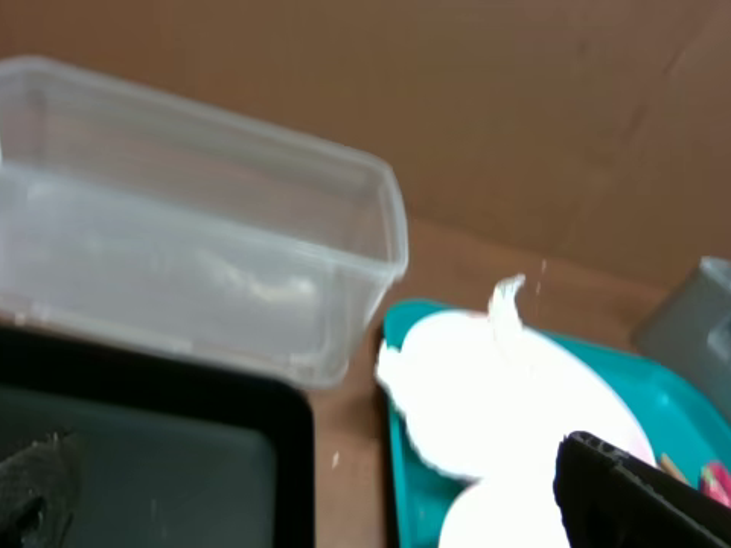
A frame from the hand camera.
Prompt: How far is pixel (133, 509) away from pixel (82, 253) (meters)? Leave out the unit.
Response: 0.146

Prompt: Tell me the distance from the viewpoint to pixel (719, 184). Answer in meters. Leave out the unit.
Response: 0.628

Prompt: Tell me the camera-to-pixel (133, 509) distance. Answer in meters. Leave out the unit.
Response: 0.226

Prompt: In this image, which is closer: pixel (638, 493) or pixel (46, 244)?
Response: pixel (638, 493)

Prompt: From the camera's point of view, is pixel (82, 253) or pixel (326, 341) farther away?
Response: pixel (326, 341)

